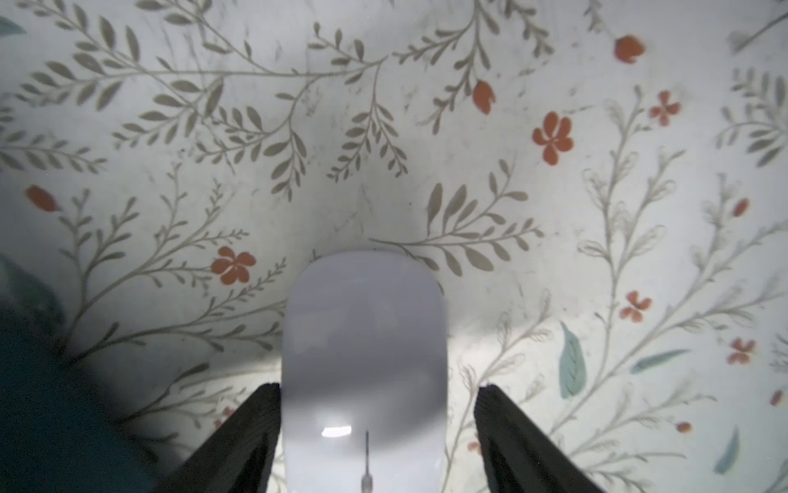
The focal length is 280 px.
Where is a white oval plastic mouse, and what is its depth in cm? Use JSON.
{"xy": [384, 365], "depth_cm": 9.0}
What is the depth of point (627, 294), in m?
0.118
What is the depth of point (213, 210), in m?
0.098
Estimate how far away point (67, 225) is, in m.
0.095
